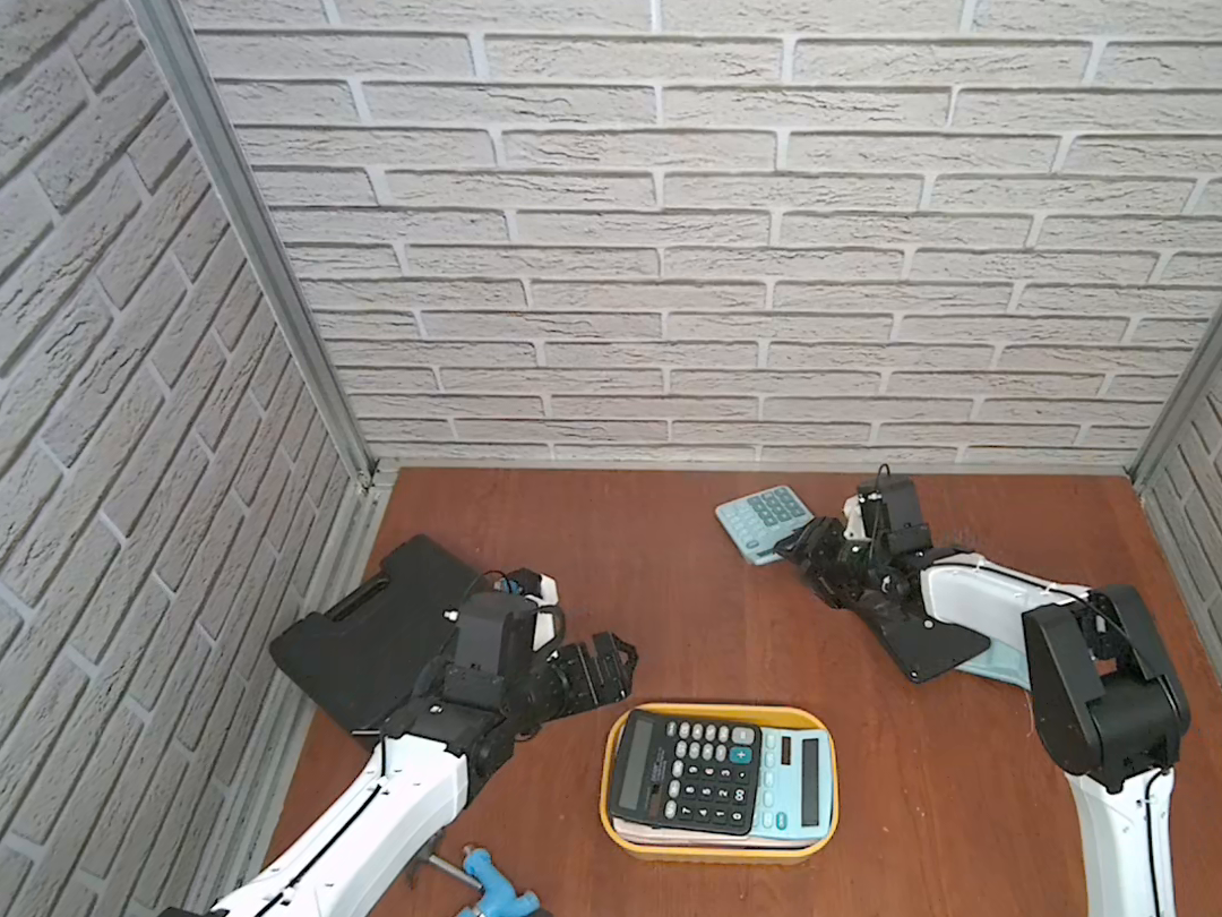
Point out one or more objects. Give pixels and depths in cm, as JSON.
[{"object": "large black case", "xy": [355, 654], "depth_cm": 96.5}]
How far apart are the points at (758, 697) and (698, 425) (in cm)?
43.3
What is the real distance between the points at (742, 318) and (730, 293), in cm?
4.2
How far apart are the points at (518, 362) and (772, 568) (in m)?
0.450
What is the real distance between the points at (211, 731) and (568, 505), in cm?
51.7
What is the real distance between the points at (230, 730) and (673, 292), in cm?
74.4
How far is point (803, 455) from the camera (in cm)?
125.4
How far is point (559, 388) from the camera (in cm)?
116.6
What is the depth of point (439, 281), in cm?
103.4
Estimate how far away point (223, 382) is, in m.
0.917
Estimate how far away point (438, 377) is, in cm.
115.2
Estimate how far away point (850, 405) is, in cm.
118.5
